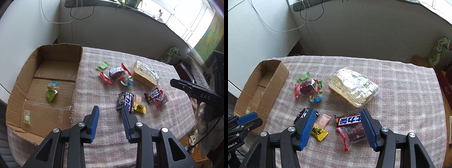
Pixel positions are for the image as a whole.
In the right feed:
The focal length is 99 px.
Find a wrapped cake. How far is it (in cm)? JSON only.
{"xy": [352, 88], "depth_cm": 22.0}
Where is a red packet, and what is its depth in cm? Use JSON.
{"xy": [352, 133], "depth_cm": 17.6}
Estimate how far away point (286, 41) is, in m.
0.590
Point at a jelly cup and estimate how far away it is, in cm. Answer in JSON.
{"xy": [316, 96], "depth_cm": 24.6}
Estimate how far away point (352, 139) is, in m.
0.169
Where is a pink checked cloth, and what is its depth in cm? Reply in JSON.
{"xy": [392, 96], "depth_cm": 23.5}
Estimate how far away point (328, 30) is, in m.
0.624
